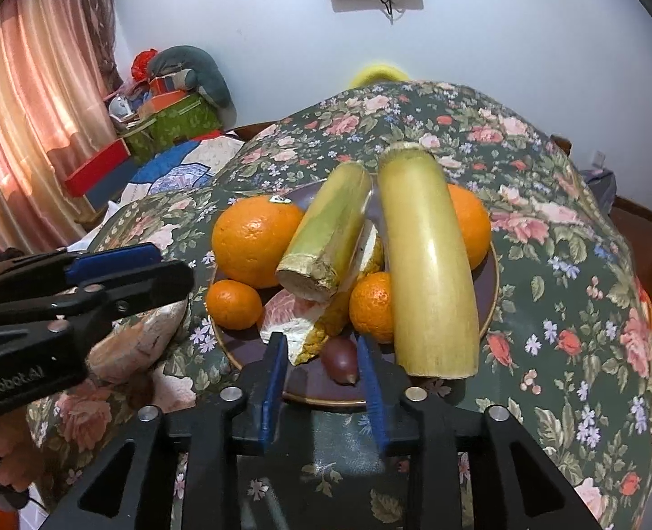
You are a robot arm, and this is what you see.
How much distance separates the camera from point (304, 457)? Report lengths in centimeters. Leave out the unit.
11
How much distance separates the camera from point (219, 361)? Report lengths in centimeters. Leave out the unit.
16
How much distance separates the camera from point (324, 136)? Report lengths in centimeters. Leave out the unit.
46
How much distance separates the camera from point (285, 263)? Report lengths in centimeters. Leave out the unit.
12
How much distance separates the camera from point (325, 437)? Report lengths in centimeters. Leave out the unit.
11
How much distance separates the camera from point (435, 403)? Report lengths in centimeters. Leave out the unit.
7
